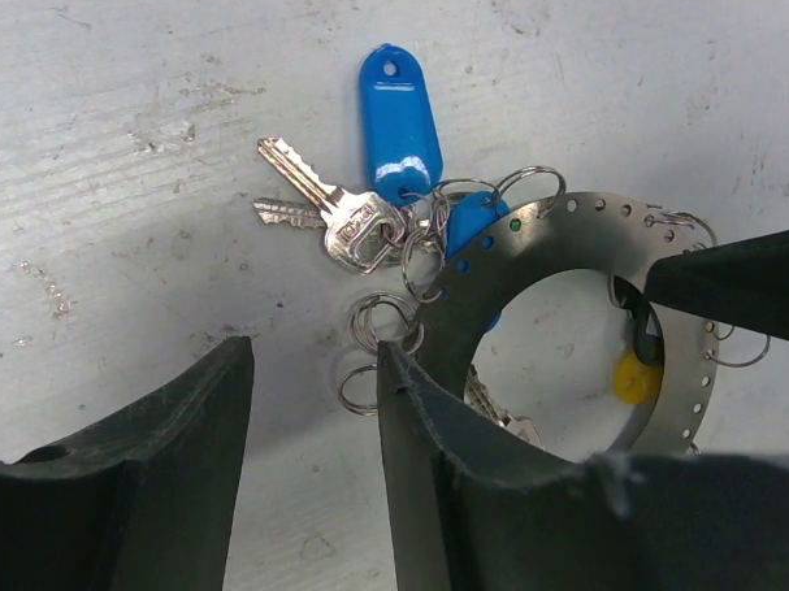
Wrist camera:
A graduated filter darkens the photo progressively toward its bottom edge. Which of the silver key @ [356, 214] or the blue tag @ [398, 122] gets darkened more?
Answer: The silver key.
Split the photo with one vertical cut so the yellow tag @ [636, 376] and the silver key @ [356, 214] land in different parts: is the silver key @ [356, 214] in the right or left part?
Answer: Left.
If the gripper must move toward the yellow tag @ [636, 376], should it shift right or left in this view?
Answer: Right.
